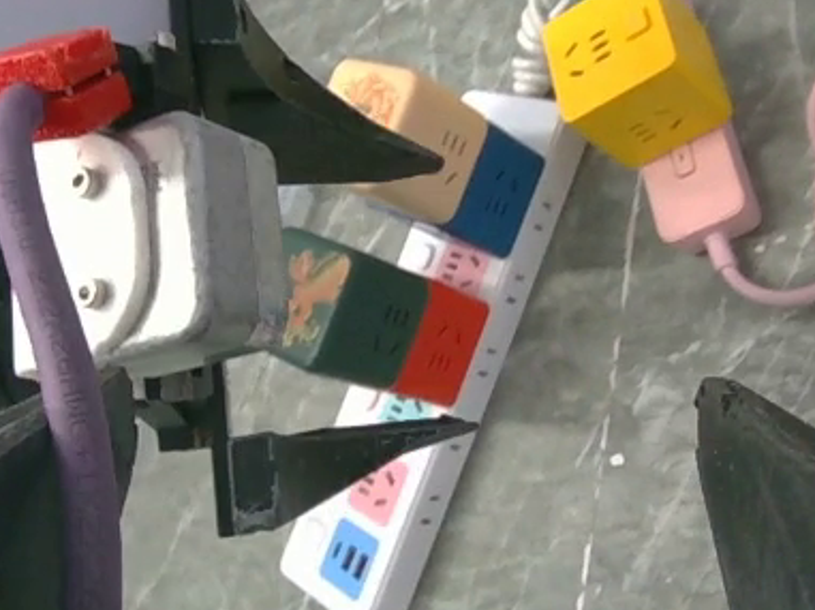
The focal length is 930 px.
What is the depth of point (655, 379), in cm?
45.2
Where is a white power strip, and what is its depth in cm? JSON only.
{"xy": [358, 549], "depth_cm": 49.9}
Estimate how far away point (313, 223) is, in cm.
64.5
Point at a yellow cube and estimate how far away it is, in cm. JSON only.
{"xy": [627, 48], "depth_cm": 40.8}
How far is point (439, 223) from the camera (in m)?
0.441
